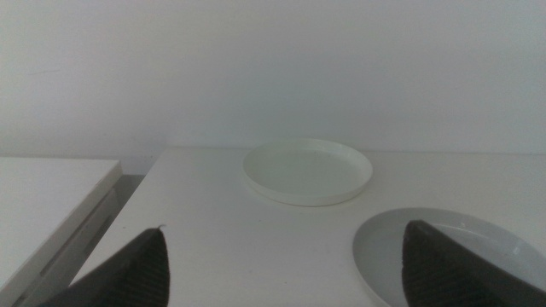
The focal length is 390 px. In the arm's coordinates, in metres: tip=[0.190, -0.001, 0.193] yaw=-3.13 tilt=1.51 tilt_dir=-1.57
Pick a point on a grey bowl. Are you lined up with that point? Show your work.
Grey bowl: at (385, 251)
Where the gripper would land, going straight down: below the image
Error right in the image ≈ 0.119 m
Error up in the image ≈ 0.223 m
Image right, in the arm's axes = (cos(yaw), sin(yaw)) = (cos(-3.13), sin(-3.13)) = (-1.000, -0.012)
Image up, in the arm's axes = (-sin(yaw), cos(yaw)) = (0.012, -1.000)
Move = error right * image right + error up * image up = 0.119 * (-1.000, -0.012) + 0.223 * (0.012, -1.000) = (-0.116, -0.224) m
New position = tip + move = (0.190, -0.001) + (-0.116, -0.224) = (0.074, -0.225) m
Distance to move = sqrt((-0.116)^2 + (-0.224)^2) = 0.252 m
Lined up (within 0.02 m)? 0.252 >= 0.02, so no
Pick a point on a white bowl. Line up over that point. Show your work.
White bowl: at (308, 170)
Where the gripper would land, going straight down: below the image
Error right in the image ≈ 0.056 m
Error up in the image ≈ 0.405 m
Image right, in the arm's axes = (cos(yaw), sin(yaw)) = (cos(-3.13), sin(-3.13)) = (-1.000, -0.012)
Image up, in the arm's axes = (-sin(yaw), cos(yaw)) = (0.012, -1.000)
Move = error right * image right + error up * image up = 0.056 * (-1.000, -0.012) + 0.405 * (0.012, -1.000) = (-0.051, -0.406) m
New position = tip + move = (0.190, -0.001) + (-0.051, -0.406) = (0.139, -0.407) m
Distance to move = sqrt((-0.051)^2 + (-0.406)^2) = 0.409 m
Already lined up (within 0.02 m)? 0.409 >= 0.02, so no
